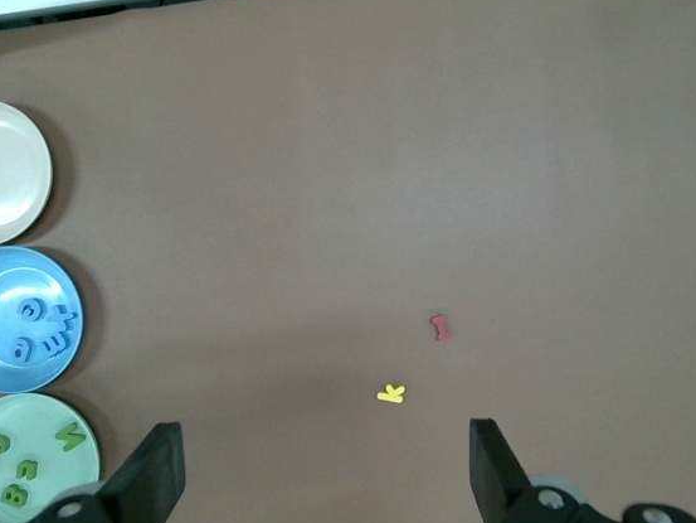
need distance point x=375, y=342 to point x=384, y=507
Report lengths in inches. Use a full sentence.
The distance from point x=375, y=342 to point x=384, y=507 is 8.7 in.
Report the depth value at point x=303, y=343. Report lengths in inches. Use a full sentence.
The z-distance from the camera to point x=303, y=343 is 25.8 in.
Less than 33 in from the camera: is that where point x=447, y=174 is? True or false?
true
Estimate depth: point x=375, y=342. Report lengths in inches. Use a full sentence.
The range from the camera to point x=375, y=342 is 25.5 in.
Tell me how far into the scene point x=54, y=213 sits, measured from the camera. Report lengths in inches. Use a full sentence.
Along the camera's viewing axis, point x=54, y=213 is 26.7 in out.
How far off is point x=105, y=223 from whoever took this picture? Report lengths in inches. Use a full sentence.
From the lens, point x=105, y=223 is about 26.5 in away.
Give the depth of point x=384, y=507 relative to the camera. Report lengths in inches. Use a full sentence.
In camera coordinates, point x=384, y=507 has a depth of 25.6 in.
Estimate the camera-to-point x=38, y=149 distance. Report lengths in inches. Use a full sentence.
From where the picture was taken, point x=38, y=149 is about 26.3 in away.
